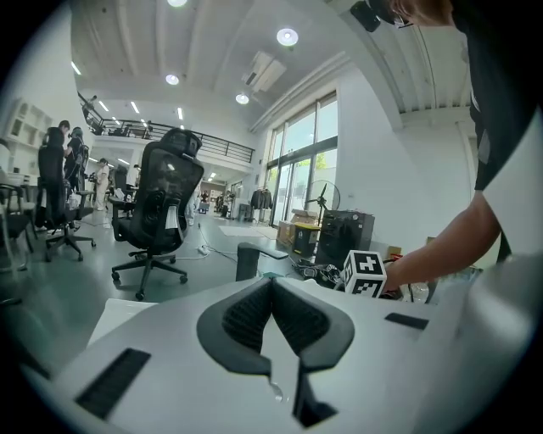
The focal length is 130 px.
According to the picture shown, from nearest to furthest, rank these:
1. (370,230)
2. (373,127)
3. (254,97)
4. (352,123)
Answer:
(370,230), (373,127), (352,123), (254,97)

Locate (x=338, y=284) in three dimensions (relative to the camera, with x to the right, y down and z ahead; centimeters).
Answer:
(20.0, 20.6, 32.9)

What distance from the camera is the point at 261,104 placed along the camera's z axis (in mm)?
4658

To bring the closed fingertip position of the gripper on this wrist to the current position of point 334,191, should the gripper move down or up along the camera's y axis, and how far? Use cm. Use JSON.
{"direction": "up", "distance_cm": 55.9}

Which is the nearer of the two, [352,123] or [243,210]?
[352,123]

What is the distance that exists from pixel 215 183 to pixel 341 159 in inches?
261.85

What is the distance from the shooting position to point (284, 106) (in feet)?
14.079

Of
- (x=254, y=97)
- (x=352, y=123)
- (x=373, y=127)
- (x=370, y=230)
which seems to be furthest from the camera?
(x=254, y=97)

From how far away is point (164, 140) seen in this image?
1.964 feet

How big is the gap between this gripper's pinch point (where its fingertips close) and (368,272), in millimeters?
194

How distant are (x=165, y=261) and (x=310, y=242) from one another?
2171mm

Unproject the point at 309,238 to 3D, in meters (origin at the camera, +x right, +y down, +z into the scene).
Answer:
(0.678, 0.421, 2.226)

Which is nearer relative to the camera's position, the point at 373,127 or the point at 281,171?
the point at 373,127

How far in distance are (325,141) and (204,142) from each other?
5.050 metres

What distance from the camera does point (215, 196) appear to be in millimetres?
7100

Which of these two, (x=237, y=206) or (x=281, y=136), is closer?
(x=281, y=136)

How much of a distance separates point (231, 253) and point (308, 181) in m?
2.983

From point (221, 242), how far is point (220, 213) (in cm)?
489.6

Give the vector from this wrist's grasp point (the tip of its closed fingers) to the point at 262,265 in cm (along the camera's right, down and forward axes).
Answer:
(-12.6, 63.3, 155.9)

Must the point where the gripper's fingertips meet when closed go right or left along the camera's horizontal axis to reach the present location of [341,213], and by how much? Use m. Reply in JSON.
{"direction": "right", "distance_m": 0.957}

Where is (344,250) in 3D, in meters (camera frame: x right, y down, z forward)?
(0.977, 0.471, 1.542)

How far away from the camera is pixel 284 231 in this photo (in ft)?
9.634

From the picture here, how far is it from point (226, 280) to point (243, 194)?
6102mm

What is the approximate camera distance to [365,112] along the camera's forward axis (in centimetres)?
190.2

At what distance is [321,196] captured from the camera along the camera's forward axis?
251.3 centimetres

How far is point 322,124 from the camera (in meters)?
3.330

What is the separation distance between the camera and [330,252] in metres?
1.712
